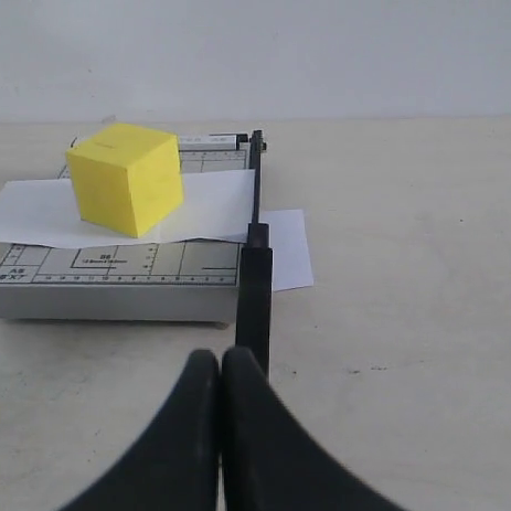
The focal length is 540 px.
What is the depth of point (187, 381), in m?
0.099
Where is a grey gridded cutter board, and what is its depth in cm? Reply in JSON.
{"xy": [173, 281], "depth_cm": 36.3}
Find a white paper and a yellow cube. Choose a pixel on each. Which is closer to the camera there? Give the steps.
White paper: at (34, 212), depth ~ 44.6 cm
Yellow cube: at (125, 170), depth ~ 37.5 cm
Compare the depths: 37.5 < 44.6
Closer to the camera: yellow cube
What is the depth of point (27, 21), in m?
0.625
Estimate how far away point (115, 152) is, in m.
0.392
